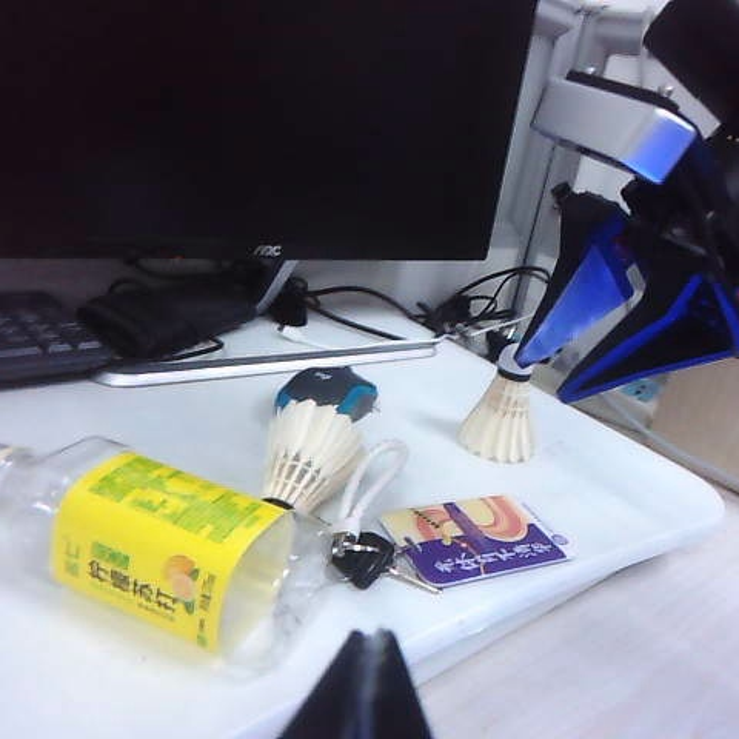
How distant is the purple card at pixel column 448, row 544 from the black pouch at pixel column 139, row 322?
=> 304 mm.
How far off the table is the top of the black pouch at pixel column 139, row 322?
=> 37 mm.
